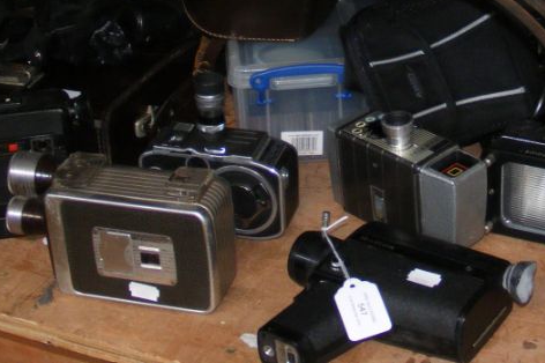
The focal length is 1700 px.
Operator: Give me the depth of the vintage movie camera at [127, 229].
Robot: 1.34 m or so.
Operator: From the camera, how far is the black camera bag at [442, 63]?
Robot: Close to 1.49 m.
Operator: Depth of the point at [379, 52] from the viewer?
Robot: The depth is 1.49 m.
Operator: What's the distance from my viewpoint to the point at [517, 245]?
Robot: 1.42 m.
